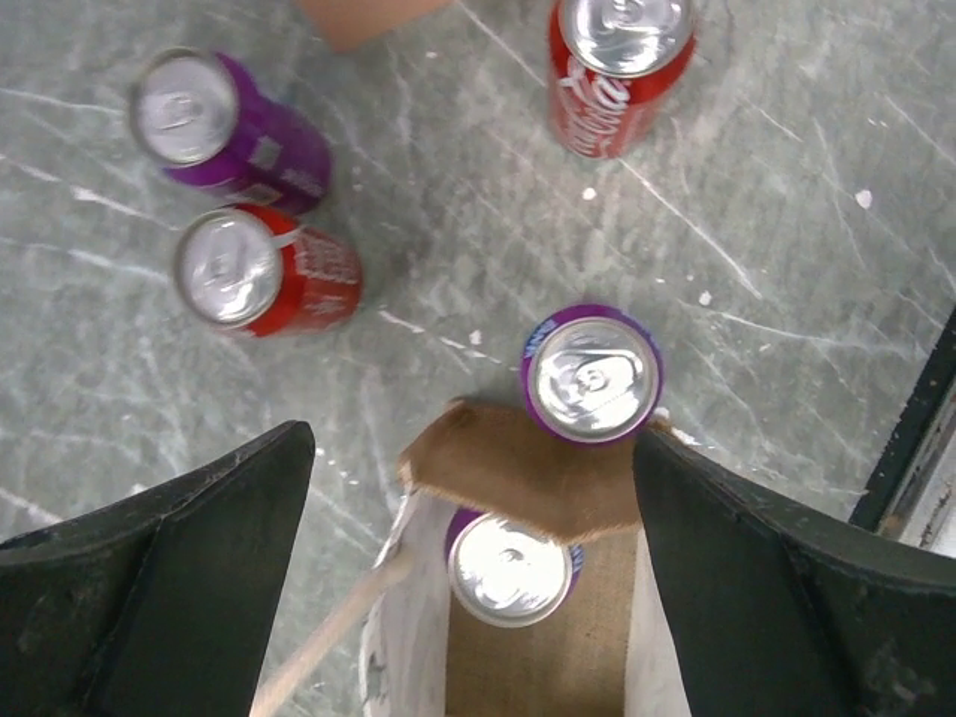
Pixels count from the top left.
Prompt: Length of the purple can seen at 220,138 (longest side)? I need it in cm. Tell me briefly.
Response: Probably 11.3 centimetres.

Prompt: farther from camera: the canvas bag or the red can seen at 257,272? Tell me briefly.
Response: That would be the canvas bag.

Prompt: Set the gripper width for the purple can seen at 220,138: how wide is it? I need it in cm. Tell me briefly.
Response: Close to 5.5 centimetres.

